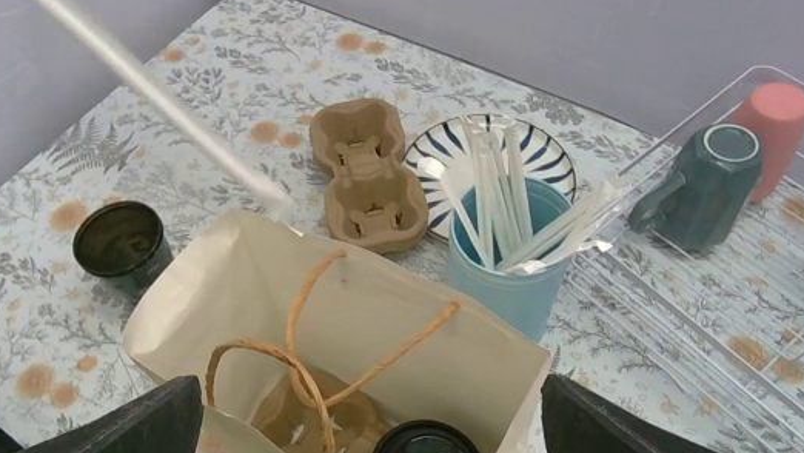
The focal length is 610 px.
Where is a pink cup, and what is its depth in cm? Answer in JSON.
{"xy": [777, 113], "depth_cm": 56.8}
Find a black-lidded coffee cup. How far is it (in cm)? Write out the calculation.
Pixel: (122, 248)
Endpoints: (97, 276), (153, 211)
Apparent size = √((153 − 97)² + (276 − 211)²) = 86 px
Actual size ≈ 8.5 cm
Distance = focal length × actual size ÷ apparent size = 610 × 8.5 ÷ 86 = 60.3 cm
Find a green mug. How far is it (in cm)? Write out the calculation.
Pixel: (693, 210)
Endpoints: (665, 240), (752, 134)
Apparent size = √((752 − 665)² + (240 − 134)²) = 137 px
Actual size ≈ 12.5 cm
Distance = focal length × actual size ÷ apparent size = 610 × 12.5 ÷ 137 = 55.7 cm
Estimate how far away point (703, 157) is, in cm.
55.0
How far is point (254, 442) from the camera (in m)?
0.33
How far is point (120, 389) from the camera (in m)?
0.62
